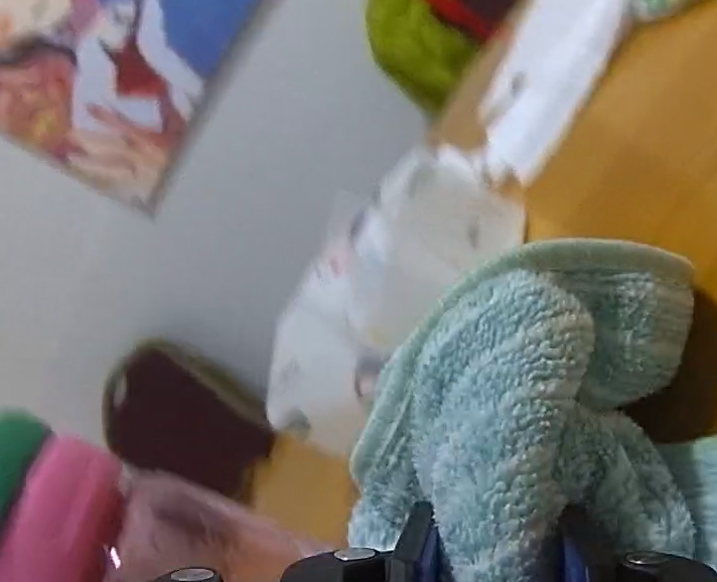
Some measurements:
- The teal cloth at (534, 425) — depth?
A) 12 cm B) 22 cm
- A) 12 cm
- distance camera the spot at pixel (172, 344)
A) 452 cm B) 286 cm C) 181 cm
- C) 181 cm
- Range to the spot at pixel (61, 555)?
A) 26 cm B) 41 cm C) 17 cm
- C) 17 cm
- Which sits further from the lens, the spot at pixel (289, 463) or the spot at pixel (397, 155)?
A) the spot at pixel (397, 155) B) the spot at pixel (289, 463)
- A) the spot at pixel (397, 155)
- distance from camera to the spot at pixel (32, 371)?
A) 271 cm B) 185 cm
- B) 185 cm
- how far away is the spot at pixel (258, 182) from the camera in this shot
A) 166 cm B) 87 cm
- A) 166 cm
